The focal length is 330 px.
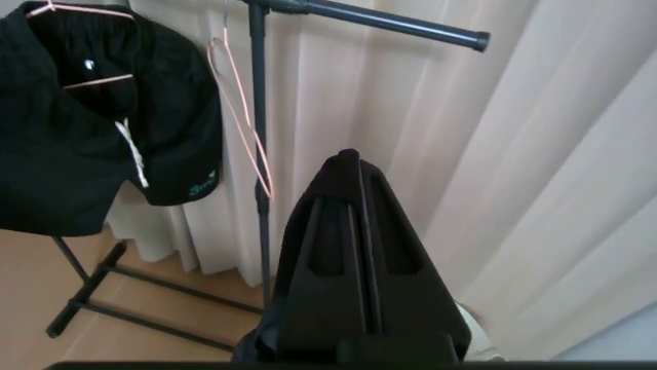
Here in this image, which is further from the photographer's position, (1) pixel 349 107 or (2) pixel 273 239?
(2) pixel 273 239

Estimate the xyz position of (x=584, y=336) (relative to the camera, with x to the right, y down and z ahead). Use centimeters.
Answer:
(84.2, 49.6, 108.0)

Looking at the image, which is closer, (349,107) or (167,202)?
(349,107)

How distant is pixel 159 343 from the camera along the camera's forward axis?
125.1 centimetres

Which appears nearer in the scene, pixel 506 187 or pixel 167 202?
pixel 506 187

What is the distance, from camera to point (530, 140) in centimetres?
68.9

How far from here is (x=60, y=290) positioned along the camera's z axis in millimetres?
1345

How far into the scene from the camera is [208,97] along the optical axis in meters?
0.78

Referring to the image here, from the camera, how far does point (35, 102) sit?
57.8 cm

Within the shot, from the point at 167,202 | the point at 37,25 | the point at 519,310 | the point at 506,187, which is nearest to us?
the point at 37,25

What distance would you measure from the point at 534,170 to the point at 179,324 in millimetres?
1318

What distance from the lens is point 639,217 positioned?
0.73 m

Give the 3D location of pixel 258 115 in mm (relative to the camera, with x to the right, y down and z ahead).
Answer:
(-117, -119, 578)

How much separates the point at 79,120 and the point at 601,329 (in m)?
1.49

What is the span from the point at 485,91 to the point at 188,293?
1.32 metres

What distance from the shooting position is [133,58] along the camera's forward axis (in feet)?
2.15

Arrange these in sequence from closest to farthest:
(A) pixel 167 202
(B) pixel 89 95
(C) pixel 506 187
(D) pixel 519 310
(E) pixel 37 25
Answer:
(E) pixel 37 25 < (B) pixel 89 95 < (C) pixel 506 187 < (A) pixel 167 202 < (D) pixel 519 310

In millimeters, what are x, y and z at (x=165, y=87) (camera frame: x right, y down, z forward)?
(-339, -204, 706)

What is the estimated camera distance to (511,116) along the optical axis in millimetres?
658

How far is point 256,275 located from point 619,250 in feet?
3.84

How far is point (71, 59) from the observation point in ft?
2.02

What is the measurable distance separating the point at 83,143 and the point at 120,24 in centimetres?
24.0

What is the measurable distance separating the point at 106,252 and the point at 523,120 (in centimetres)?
165.8
